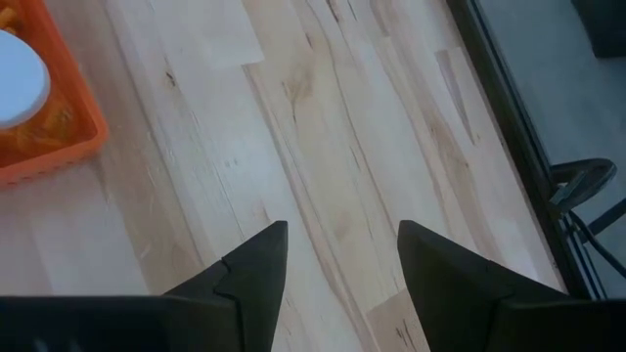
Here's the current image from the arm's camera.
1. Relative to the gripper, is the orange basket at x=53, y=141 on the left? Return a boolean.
true
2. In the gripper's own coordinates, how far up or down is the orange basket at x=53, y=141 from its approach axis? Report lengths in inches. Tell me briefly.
Looks like 0.8 in up.
